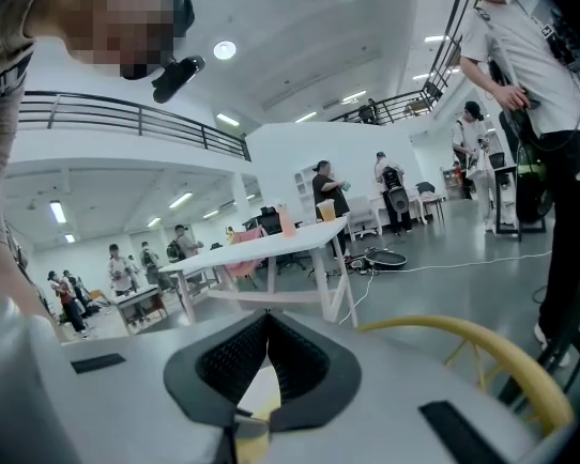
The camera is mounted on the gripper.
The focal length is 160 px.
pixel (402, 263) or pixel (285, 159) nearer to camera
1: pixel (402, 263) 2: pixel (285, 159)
1
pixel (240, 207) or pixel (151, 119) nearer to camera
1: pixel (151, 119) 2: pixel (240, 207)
1
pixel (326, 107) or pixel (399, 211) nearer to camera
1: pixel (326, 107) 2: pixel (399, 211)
2
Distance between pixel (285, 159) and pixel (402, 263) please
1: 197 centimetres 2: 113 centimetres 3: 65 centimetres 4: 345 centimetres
4
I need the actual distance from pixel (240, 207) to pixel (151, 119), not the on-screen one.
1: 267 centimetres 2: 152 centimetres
1
